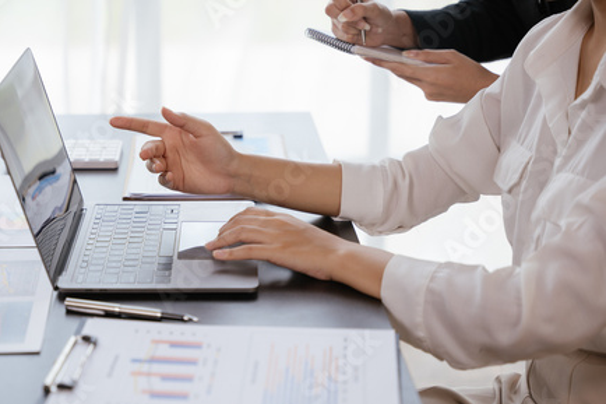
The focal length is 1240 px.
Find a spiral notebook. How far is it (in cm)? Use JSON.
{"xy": [362, 49], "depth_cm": 149.3}
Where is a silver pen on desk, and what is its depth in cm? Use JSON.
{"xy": [122, 311], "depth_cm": 111.1}
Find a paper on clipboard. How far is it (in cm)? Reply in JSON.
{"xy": [236, 378], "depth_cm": 102.1}
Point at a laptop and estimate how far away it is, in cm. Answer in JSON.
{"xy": [101, 228], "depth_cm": 127.6}
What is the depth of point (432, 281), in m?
1.122
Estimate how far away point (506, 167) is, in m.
1.284
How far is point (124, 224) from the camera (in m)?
1.286
